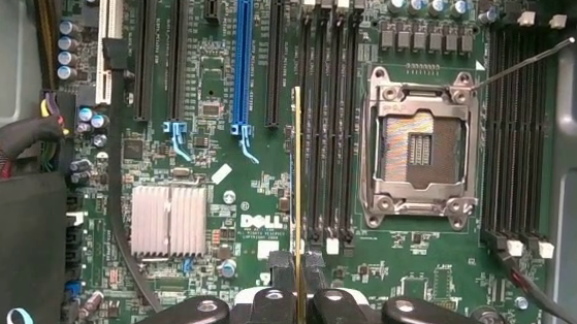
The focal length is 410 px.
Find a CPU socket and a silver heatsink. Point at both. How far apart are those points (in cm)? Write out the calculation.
CPU socket: pixel (417, 143), depth ≈ 26.4 cm
Silver heatsink: pixel (166, 220), depth ≈ 25.1 cm
Gap across the image ≈ 16.6 cm
Depth gap = 26.4 - 25.1 = 1.3 cm
Distance = √(gap across the image² + depth gap²) = √(16.6² + 1.3²) = 16.7 cm
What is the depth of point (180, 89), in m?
0.250
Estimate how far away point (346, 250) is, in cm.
24.5
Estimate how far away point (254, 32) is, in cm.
26.1
